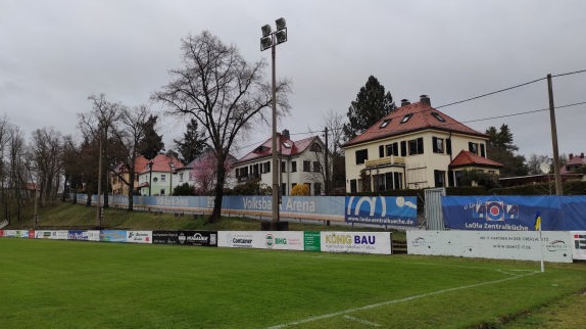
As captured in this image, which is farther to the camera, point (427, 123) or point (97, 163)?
point (97, 163)

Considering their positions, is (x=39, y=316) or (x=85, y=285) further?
(x=85, y=285)

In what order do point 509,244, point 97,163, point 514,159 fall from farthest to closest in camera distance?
point 514,159 → point 97,163 → point 509,244

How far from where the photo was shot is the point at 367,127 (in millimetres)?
60606

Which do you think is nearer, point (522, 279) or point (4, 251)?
point (522, 279)

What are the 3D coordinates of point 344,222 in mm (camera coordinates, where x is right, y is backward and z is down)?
(3597, -30166, 4025)

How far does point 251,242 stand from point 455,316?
20.3 meters

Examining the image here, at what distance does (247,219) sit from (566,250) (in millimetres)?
26434

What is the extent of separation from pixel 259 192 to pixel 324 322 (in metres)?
43.2

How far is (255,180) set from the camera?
5283cm

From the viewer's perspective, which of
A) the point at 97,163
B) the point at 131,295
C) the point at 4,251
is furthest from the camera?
the point at 97,163

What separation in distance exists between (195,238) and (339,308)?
23740 mm

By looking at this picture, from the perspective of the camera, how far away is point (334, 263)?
57.3 feet

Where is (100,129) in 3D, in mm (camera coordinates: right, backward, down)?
(-23298, -52336, -4261)

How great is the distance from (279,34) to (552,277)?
18824mm

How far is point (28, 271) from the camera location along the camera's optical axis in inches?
604

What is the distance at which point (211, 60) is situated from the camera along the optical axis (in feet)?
125

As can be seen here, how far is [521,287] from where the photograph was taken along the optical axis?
38.0 feet

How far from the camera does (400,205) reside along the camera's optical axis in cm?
2654

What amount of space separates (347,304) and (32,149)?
257 feet

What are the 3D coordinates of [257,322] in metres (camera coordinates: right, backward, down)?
(-0.62, -7.57, 2.77)

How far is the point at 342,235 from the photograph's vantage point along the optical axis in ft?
77.6

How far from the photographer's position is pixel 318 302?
9.32 meters
